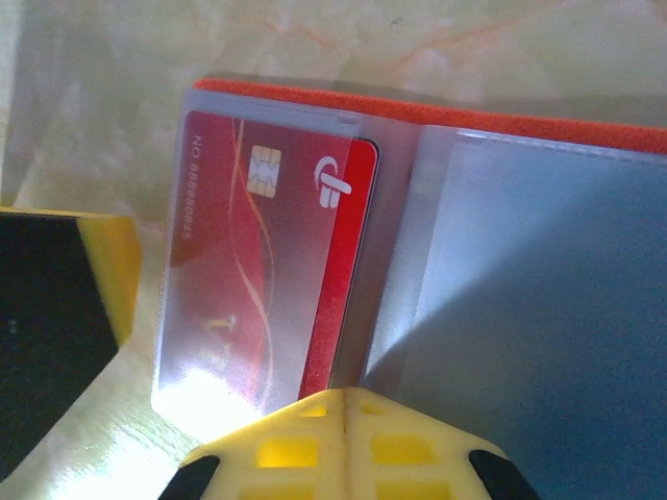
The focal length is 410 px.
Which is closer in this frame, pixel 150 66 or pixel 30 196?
pixel 150 66

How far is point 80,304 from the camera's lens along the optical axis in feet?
0.307

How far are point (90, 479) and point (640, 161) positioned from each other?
21.6cm

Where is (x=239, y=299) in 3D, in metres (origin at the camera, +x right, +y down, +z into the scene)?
(-0.026, 0.013, 0.108)

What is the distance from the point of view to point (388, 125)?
8.6cm

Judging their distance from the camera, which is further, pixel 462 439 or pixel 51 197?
pixel 51 197

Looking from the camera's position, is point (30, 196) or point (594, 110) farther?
point (30, 196)

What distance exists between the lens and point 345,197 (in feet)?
0.297

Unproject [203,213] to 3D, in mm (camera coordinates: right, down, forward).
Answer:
(-36, -10, 111)

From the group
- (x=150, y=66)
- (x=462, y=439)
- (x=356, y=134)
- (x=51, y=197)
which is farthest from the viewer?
(x=51, y=197)

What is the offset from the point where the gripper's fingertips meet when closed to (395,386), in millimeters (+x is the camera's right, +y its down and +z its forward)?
(12, -4, 2)

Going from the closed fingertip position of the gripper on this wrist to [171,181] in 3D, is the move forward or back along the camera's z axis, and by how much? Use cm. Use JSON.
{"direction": "forward", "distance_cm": 3.2}

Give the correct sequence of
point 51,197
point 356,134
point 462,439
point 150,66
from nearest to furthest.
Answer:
1. point 462,439
2. point 356,134
3. point 150,66
4. point 51,197

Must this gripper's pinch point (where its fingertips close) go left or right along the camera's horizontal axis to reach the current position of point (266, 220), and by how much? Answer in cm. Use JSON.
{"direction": "left", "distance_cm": 1.9}

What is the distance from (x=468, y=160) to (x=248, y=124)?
54 mm

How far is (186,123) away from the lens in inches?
4.35

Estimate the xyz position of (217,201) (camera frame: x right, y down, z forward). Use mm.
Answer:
(-32, -13, 108)

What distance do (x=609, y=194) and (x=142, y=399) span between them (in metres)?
0.154

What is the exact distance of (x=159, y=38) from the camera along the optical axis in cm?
12.0

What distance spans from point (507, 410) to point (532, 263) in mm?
32

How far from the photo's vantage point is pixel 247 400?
11.2 centimetres

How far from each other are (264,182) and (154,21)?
6.6 cm

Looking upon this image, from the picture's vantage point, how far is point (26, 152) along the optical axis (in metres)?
0.161

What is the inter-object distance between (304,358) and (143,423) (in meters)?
0.086

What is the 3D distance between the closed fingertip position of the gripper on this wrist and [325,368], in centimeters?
1.1

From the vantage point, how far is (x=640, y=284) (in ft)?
0.230

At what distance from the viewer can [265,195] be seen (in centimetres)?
10.0
